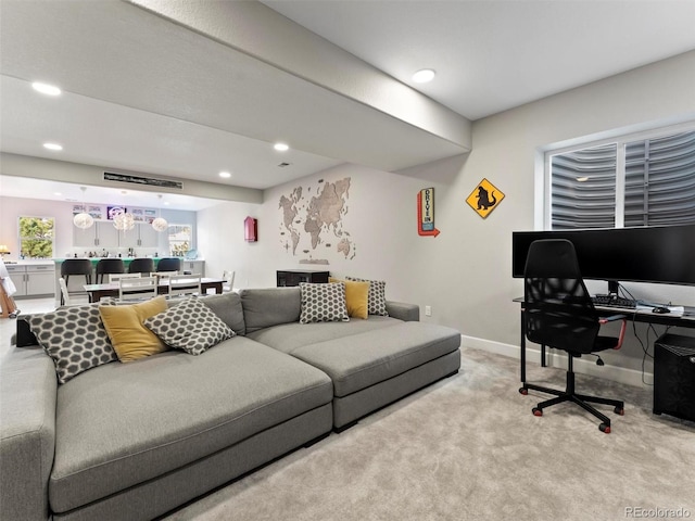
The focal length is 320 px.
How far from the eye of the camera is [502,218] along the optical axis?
334 centimetres

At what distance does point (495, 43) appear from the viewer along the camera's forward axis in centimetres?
223

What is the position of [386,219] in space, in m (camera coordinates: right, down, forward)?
(0.55, -0.58, 4.52)

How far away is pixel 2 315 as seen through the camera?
208 inches

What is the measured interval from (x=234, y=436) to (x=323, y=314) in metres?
1.64

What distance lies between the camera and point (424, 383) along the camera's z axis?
251cm

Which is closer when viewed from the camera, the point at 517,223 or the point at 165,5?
the point at 165,5

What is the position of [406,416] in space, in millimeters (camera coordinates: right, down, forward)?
(402, 1058, 2160)

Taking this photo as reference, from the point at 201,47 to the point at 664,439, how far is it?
11.5ft

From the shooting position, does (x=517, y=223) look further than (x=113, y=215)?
No

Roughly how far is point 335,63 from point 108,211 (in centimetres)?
904

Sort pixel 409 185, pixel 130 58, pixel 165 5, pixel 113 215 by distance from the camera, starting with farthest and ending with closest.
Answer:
pixel 113 215
pixel 409 185
pixel 130 58
pixel 165 5

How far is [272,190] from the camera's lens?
6766 mm

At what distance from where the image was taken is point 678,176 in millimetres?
2582

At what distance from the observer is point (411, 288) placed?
4.23m

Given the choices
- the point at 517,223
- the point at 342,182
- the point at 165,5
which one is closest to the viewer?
the point at 165,5

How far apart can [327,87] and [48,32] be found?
4.93ft

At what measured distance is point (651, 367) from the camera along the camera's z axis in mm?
2582

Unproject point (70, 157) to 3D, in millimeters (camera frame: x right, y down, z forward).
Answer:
(-3998, -1479, 4586)

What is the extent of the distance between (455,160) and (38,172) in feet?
18.8

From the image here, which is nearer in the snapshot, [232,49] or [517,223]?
[232,49]

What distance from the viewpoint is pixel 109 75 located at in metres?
2.02

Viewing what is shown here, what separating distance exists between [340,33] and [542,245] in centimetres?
198
